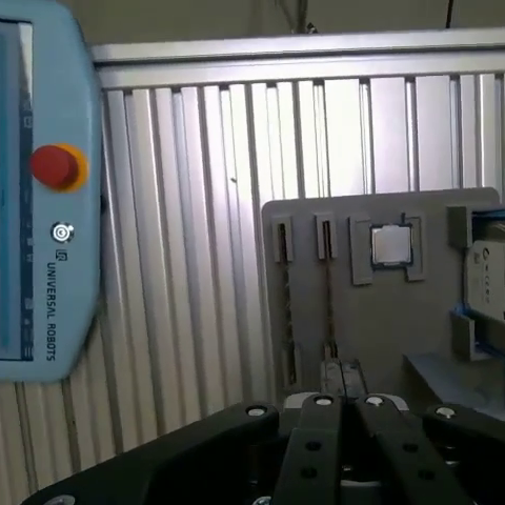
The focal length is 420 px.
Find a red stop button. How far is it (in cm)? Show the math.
Pixel: (54, 167)
Edges: (44, 184), (64, 150)
Apparent size = √((64 − 44)² + (184 − 150)²) = 39 px
True size ≈ 2.9 cm
Distance = focal length × true size / apparent size = 420 × 2.9 / 39 = 31.2 cm
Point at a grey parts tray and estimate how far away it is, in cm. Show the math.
Pixel: (365, 268)
Edges: (269, 300), (461, 297)
Apparent size = √((461 − 269)² + (300 − 297)²) = 192 px
True size ≈ 16.9 cm
Distance = focal length × true size / apparent size = 420 × 16.9 / 192 = 37.0 cm
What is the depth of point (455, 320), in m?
0.361
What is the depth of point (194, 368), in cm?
36.9
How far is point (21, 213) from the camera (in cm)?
31.8
